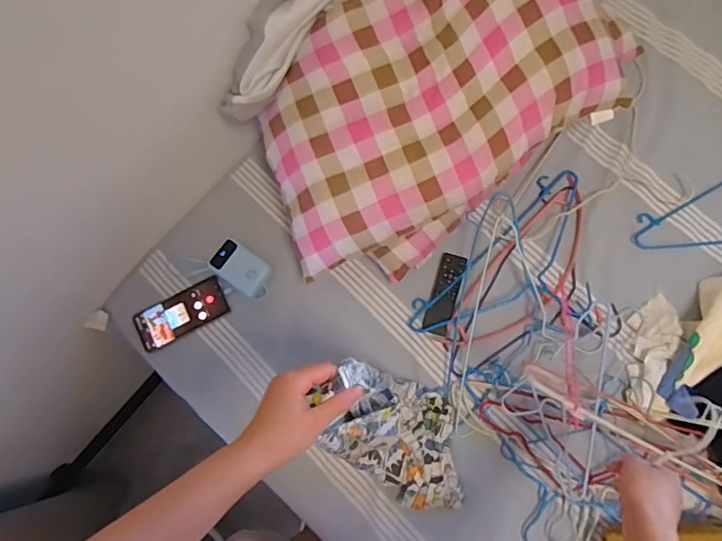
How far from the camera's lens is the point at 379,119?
2.448ft

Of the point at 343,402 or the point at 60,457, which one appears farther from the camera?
the point at 60,457

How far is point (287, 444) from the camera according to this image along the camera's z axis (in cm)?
44.7

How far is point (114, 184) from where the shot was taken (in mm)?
755

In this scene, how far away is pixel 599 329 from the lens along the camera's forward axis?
2.686ft

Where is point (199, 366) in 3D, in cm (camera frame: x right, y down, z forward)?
(-27.6, 16.4, 87.8)

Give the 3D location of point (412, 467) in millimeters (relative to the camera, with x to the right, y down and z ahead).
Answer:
(78, 297, 773)

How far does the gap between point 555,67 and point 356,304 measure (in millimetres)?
472

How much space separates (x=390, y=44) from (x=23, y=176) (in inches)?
20.04

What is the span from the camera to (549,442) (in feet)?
2.602

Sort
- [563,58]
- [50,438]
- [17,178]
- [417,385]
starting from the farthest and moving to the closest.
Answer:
[50,438] → [417,385] → [563,58] → [17,178]

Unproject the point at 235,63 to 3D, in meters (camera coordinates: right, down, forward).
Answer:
(-0.187, -0.310, 0.766)

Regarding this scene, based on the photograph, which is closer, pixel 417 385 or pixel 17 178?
pixel 17 178

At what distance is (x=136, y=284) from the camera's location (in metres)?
0.941

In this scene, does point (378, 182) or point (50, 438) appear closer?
point (378, 182)

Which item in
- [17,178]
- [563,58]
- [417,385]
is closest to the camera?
[17,178]

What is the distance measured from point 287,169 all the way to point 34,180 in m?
0.329

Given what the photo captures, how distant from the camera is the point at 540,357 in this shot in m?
0.819

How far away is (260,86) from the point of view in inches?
30.12

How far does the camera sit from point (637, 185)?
85.8 cm

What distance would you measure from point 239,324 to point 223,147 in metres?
0.305

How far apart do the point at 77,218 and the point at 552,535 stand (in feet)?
2.746

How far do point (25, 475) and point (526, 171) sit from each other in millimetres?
1150
